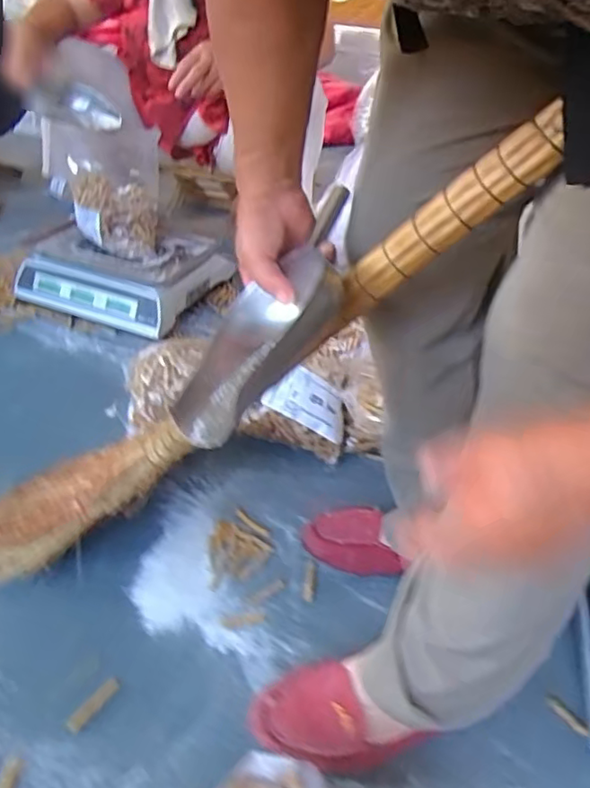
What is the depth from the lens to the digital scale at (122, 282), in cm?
123.0
